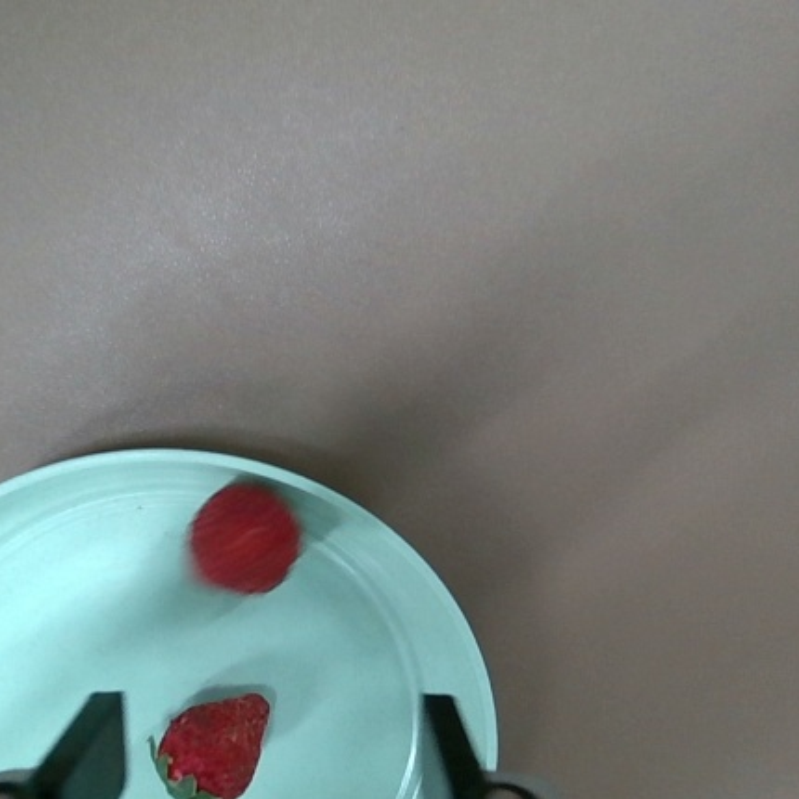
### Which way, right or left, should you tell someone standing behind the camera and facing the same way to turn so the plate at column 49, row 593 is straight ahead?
left

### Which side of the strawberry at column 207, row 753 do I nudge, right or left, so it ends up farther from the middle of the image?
right

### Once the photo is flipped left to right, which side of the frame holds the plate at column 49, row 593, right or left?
right

